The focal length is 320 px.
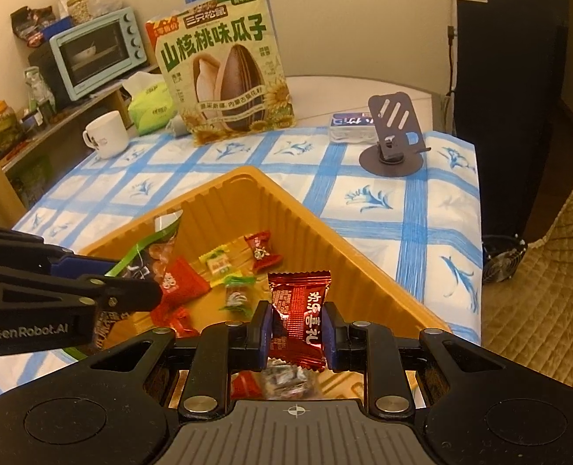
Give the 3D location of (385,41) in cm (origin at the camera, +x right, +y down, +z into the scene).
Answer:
(33.1, -64.8, 94.0)

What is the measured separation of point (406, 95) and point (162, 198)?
0.37 m

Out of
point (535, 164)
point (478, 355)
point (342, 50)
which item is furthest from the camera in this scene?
point (342, 50)

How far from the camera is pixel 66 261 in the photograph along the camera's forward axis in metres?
0.16

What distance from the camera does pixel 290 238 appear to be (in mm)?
297

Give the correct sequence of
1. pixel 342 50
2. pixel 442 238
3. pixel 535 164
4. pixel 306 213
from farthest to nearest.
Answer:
pixel 342 50 > pixel 535 164 > pixel 442 238 > pixel 306 213

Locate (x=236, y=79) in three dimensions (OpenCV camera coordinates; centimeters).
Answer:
(-8.3, -24.9, 49.1)

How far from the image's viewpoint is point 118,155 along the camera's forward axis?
2.082 ft

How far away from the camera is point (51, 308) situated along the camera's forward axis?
0.317 ft

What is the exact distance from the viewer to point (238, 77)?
1.602 ft

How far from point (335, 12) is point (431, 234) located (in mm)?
972

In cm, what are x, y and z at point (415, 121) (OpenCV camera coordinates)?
(16.1, -14.0, 37.4)

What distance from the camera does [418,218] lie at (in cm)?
33.5

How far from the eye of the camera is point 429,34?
0.86m

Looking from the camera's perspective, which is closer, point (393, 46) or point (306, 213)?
point (306, 213)

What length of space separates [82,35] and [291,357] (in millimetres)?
1442

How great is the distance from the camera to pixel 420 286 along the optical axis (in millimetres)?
273

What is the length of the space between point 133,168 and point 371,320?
1.680 feet

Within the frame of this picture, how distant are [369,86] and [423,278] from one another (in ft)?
1.76

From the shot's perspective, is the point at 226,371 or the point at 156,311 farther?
the point at 156,311

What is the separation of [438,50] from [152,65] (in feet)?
3.98

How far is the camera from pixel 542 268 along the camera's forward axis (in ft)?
1.96

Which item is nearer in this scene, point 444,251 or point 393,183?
point 444,251
